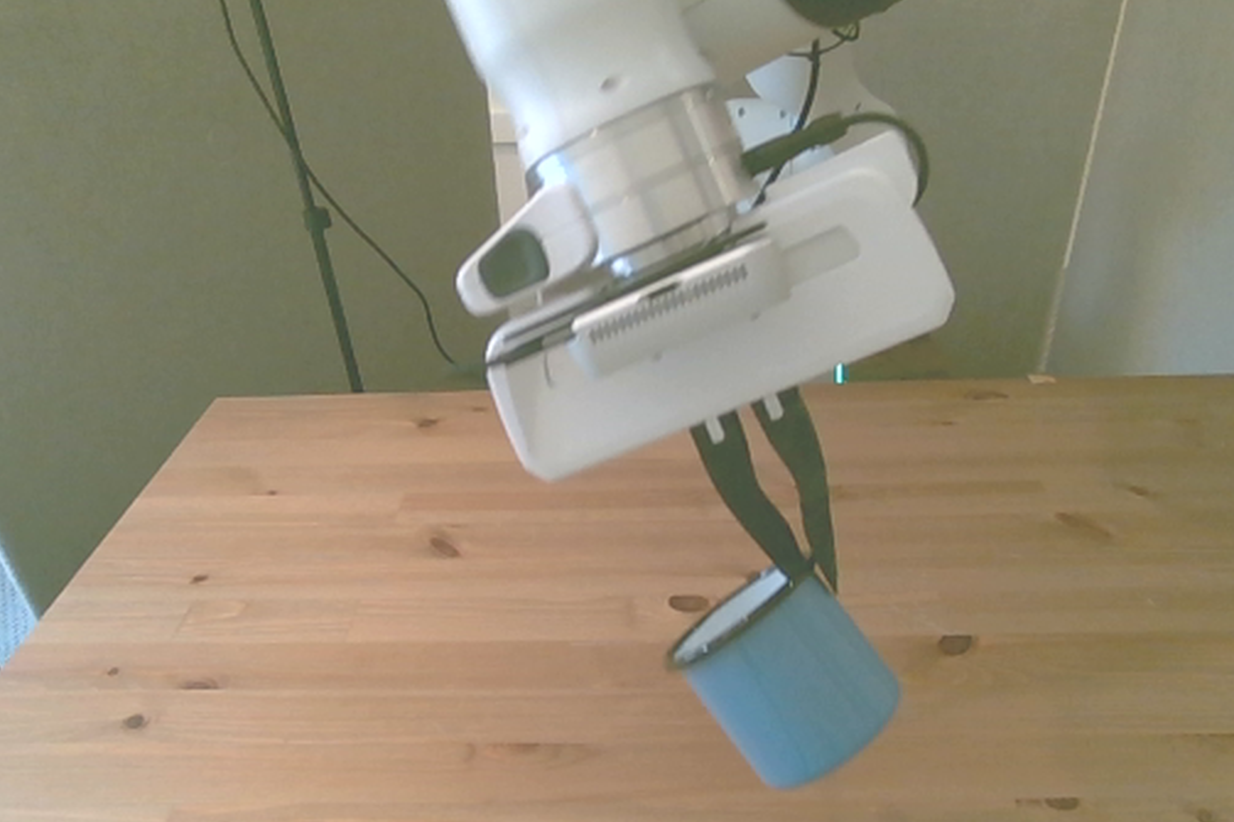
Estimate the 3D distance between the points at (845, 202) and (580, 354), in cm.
12.6
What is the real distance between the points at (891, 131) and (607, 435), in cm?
17.0
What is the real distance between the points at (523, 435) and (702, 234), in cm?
11.8
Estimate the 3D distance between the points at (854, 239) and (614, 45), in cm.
11.9
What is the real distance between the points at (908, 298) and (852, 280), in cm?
2.3
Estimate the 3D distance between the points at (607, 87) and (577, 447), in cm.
15.1
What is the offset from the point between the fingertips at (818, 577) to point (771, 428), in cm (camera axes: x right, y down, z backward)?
-2.6, -6.9, 3.0
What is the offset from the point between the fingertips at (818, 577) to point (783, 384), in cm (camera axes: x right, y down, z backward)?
-2.1, -8.7, 3.6
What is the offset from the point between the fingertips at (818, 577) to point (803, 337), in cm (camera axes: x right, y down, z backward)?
-1.5, -10.5, 5.1
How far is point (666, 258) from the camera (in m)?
0.387
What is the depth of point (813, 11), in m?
0.407
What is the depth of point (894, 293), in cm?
38.9
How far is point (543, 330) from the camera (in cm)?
40.8
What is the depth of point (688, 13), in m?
0.414
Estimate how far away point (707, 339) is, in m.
0.406
